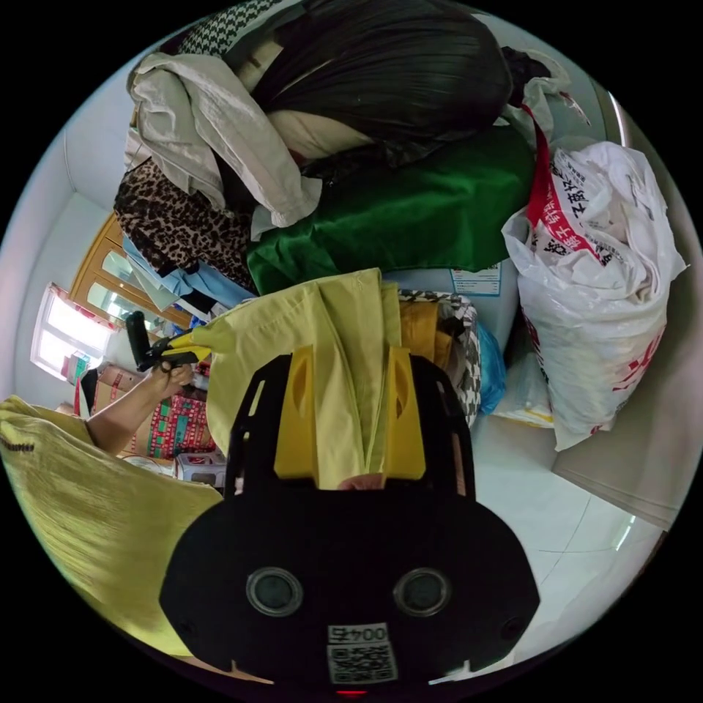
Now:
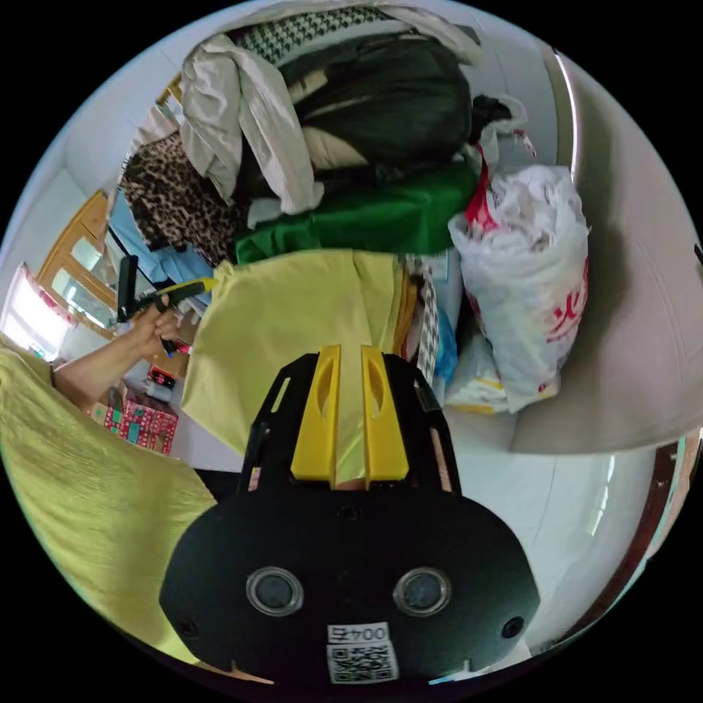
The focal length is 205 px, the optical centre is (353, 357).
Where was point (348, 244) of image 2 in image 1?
[366, 256]
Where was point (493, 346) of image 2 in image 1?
[548, 379]
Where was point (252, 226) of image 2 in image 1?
[256, 238]
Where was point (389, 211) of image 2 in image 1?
[412, 210]
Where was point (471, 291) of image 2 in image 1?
[530, 318]
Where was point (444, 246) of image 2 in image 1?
[496, 259]
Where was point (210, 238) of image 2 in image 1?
[221, 251]
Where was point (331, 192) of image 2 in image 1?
[335, 187]
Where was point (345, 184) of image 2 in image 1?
[353, 172]
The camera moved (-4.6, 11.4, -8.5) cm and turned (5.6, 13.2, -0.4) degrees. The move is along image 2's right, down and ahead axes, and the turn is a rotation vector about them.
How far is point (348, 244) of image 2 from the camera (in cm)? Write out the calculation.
Same point in image 1: (366, 256)
Lens distortion: too large to triangulate
Depth by eye ~ 42.7 cm
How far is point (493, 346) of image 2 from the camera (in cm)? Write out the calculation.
Same point in image 1: (548, 379)
Lens distortion: too large to triangulate
Depth by eye ~ 46.8 cm
